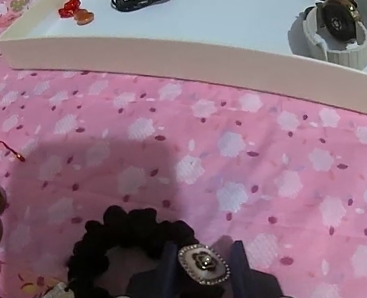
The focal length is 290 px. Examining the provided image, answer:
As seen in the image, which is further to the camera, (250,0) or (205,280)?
(250,0)

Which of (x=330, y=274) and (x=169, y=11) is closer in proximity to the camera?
(x=330, y=274)

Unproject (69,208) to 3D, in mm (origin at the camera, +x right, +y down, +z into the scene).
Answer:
(-60, 30, 144)

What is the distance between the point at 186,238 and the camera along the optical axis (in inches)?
4.95

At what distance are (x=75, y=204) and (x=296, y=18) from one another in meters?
0.246

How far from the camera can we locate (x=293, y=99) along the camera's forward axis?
0.181 m

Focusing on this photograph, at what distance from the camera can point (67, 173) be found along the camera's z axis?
0.515 ft

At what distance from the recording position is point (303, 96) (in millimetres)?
179

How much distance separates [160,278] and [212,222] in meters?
0.048

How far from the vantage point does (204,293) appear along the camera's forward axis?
0.108m

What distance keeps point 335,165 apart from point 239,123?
0.061m

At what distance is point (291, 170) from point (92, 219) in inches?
4.18

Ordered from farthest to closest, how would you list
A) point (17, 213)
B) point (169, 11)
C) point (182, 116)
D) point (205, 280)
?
1. point (169, 11)
2. point (182, 116)
3. point (17, 213)
4. point (205, 280)

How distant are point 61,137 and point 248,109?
0.118 metres

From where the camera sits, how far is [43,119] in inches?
7.32

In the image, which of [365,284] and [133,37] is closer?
[365,284]

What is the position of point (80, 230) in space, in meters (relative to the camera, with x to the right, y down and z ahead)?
(-0.051, 0.039, 0.135)

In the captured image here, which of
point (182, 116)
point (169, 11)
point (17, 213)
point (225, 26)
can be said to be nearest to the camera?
point (17, 213)

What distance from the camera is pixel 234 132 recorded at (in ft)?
0.547

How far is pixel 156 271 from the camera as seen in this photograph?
9.6 centimetres

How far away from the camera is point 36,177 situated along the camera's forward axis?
0.515 ft

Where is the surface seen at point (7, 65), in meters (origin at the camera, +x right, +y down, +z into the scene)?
(-0.169, -0.082, 0.237)

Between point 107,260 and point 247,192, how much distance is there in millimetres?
75
